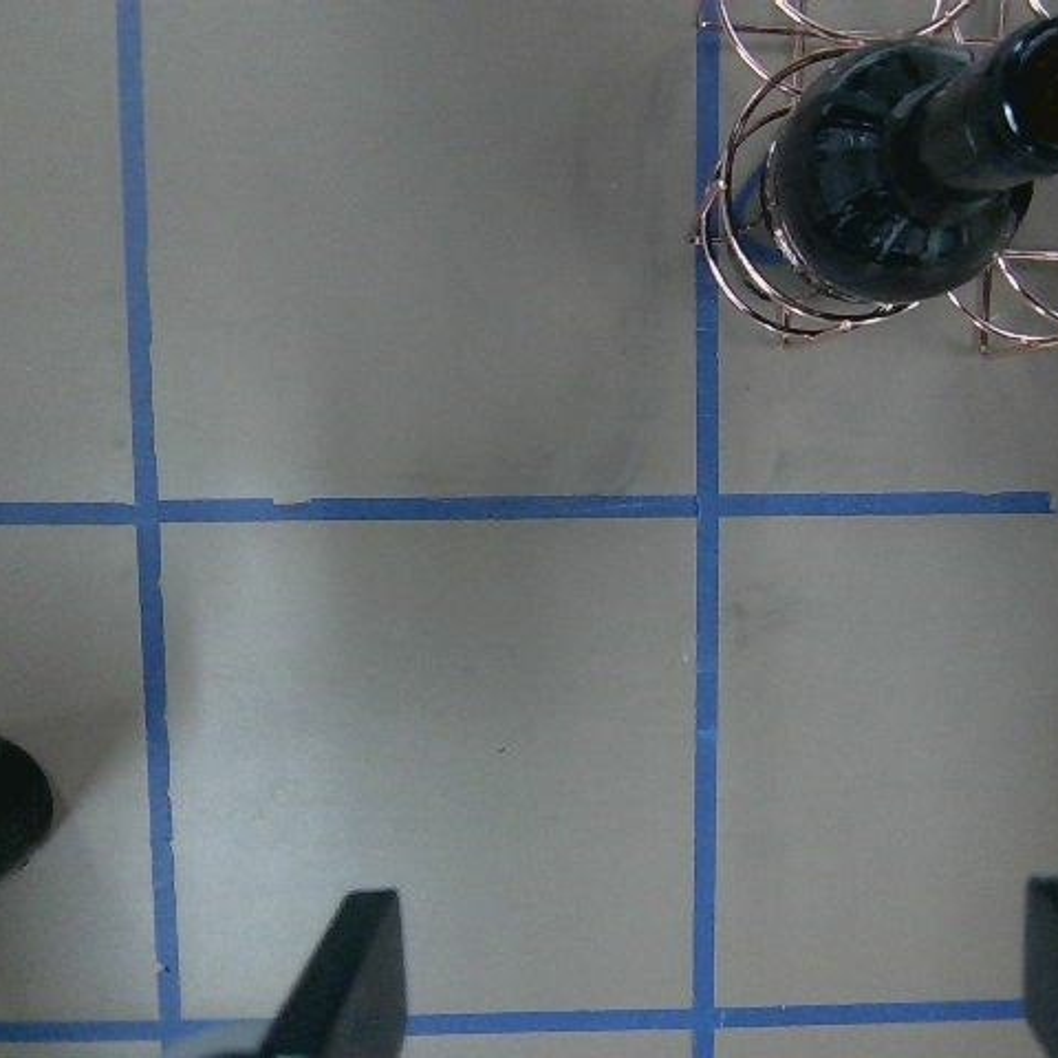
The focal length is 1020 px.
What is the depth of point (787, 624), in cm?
45.7
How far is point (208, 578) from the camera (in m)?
0.446
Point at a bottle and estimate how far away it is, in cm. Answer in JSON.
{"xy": [902, 166], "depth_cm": 24.4}
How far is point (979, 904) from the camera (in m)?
0.473
